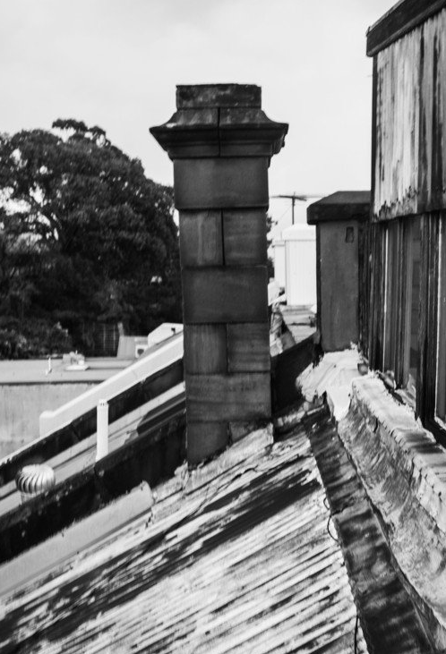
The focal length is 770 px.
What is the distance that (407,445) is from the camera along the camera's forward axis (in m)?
3.81

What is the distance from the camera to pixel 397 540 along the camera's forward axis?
325cm

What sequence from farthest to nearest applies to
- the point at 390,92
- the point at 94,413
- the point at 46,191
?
the point at 46,191 → the point at 94,413 → the point at 390,92

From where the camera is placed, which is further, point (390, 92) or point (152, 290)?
point (152, 290)

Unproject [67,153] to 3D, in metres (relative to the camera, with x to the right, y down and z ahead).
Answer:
(-7.82, -8.78, 38.66)

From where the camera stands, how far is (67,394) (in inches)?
948

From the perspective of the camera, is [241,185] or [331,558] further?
[241,185]

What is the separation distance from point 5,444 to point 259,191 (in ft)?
67.0

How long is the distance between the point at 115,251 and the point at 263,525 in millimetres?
35843

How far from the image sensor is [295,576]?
11.6 ft

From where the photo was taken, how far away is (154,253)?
1567 inches

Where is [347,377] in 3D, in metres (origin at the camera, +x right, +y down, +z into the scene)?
(0.93, 0.37, 5.72)

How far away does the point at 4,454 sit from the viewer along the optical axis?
23.6 metres

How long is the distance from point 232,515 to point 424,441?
139 centimetres

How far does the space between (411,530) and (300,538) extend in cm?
76

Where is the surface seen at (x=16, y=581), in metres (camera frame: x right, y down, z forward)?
(-1.59, 1.96, 6.14)

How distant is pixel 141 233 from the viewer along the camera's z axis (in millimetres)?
38909

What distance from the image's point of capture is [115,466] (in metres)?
6.38

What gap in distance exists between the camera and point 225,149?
218 inches

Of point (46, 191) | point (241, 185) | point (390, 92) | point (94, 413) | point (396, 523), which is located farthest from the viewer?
point (46, 191)

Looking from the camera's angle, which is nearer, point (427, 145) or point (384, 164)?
point (427, 145)

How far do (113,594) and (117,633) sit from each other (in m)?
0.51

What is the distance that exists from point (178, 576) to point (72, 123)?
40909 mm
